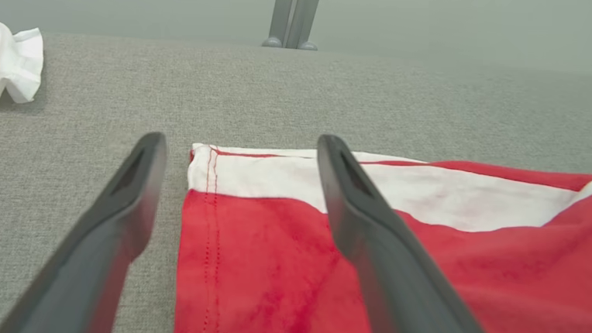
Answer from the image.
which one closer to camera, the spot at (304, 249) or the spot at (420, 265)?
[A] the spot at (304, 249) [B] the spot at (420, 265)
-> B
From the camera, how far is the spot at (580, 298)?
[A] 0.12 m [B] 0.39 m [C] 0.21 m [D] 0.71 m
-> C
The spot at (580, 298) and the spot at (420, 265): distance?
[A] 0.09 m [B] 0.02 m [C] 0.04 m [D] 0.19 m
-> D
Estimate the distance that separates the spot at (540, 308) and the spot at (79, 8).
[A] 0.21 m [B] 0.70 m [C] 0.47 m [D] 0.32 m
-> B
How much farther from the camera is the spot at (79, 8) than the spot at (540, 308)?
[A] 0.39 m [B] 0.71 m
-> A
